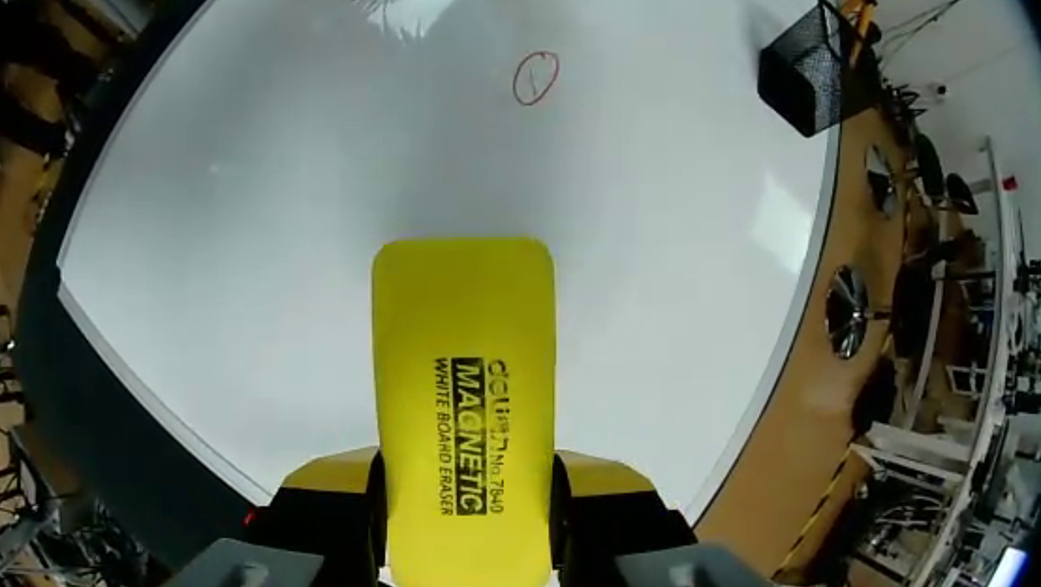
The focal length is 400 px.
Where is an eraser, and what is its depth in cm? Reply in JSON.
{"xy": [463, 333], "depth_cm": 9.6}
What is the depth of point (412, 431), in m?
0.092
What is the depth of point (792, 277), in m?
0.238
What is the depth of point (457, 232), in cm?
23.3
